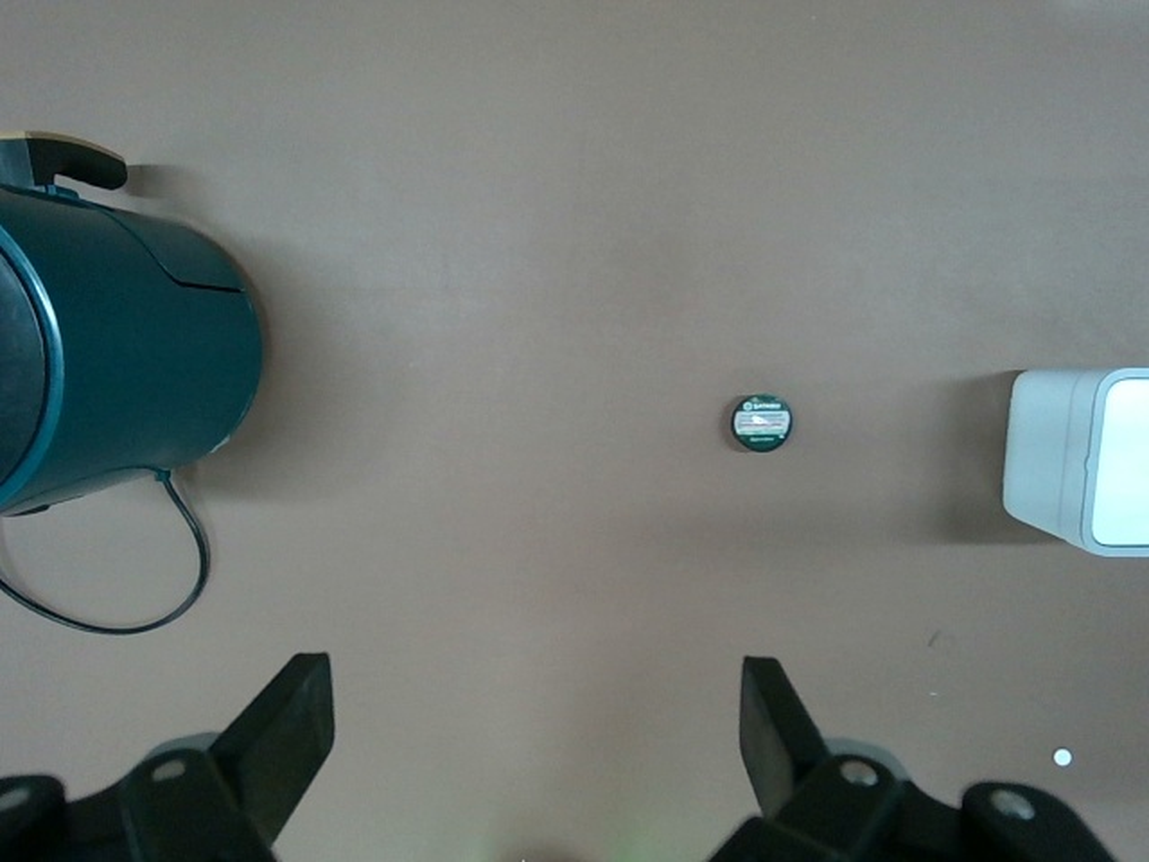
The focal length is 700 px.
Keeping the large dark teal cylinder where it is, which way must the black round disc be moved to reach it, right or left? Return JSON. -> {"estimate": "left"}
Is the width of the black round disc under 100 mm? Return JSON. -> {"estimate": true}
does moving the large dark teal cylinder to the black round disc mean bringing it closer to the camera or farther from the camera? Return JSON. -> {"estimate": "farther"}
